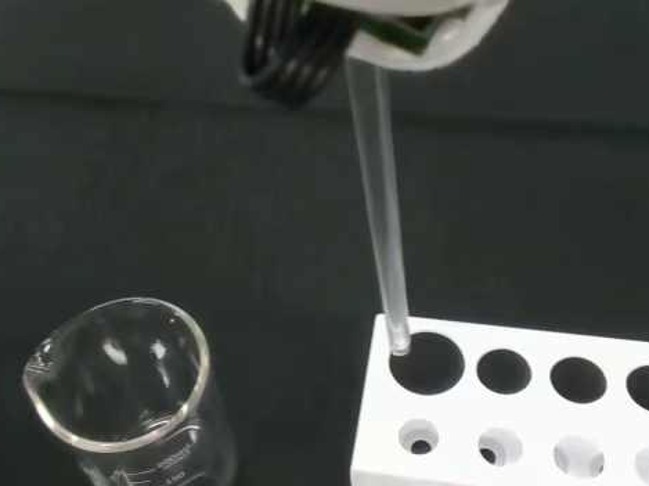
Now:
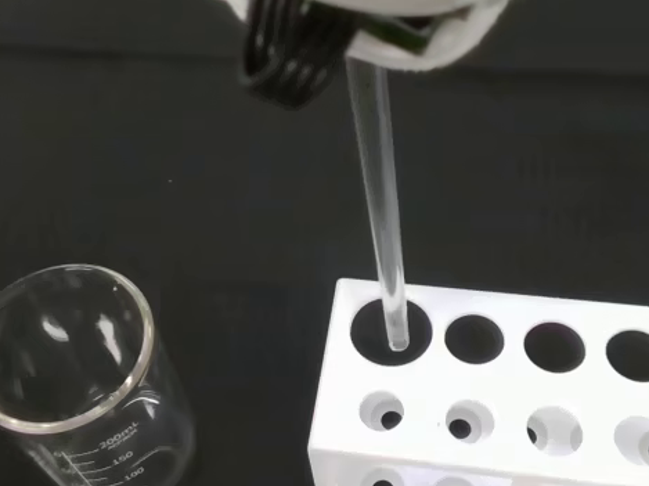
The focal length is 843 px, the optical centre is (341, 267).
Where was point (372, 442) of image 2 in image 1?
[410, 465]
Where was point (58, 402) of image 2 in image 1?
[115, 424]
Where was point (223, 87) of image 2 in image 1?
[260, 133]
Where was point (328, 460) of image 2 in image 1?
[367, 482]
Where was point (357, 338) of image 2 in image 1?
[395, 368]
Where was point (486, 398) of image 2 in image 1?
[515, 425]
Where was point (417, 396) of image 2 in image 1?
[451, 423]
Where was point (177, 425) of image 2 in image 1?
[220, 451]
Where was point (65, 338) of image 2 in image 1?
[125, 364]
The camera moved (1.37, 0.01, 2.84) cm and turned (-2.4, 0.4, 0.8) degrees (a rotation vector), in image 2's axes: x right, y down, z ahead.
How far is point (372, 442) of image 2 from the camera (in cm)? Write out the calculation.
Match in image 1: (410, 465)
Lens distortion: small
With the camera's turn undone = (410, 465) rotated by (2.4, -0.4, -0.8) degrees = (406, 427)
Parallax in x = 406 − 372 = 34 px
Pixels from centre = 406 − 341 = 65 px
Depth = (focal length × move right − pixels from centre × move ahead) / parallax = (843 × 1.37 − 65 × 2.84) / 34 = (1154.91 − 184.6) / 34 = 970.31 / 34 = 28.5 cm
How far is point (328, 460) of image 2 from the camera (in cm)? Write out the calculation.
Match in image 1: (367, 482)
Lens distortion: small
With the camera's turn undone = (367, 482) rotated by (2.4, -0.4, -0.8) degrees = (364, 444)
Parallax in x = 364 − 328 = 36 px
Pixels from centre = 364 − 341 = 23 px
Depth = (focal length × move right − pixels from centre × move ahead) / parallax = (843 × 1.37 − 23 × 2.84) / 36 = (1154.91 − 65.32) / 36 = 1089.59 / 36 = 30.3 cm
